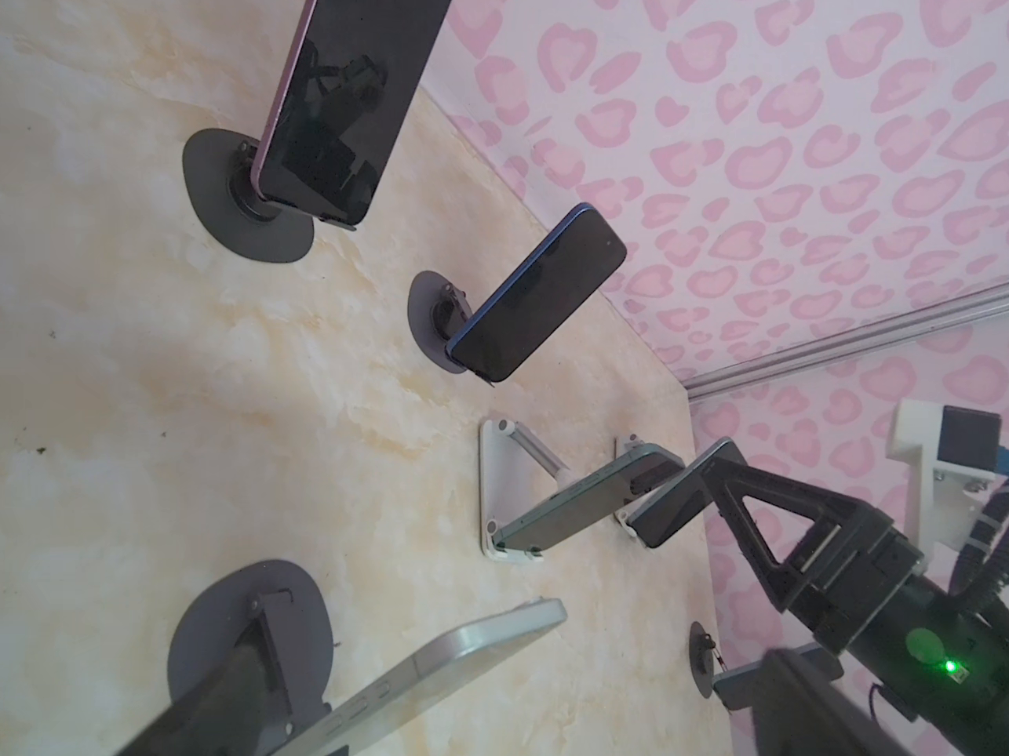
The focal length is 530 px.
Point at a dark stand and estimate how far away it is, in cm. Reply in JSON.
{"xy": [263, 229], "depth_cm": 33.4}
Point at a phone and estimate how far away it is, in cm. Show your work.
Pixel: (582, 252)
Endpoints: (470, 370), (608, 224)
Apparent size = sqrt((608 - 470)^2 + (370 - 224)^2) = 201 px
True size ≈ 14.6 cm
Distance = focal length * true size / apparent size = 530 * 14.6 / 201 = 38.5 cm
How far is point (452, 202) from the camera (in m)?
0.519
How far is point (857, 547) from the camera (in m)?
0.253
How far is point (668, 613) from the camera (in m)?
0.668
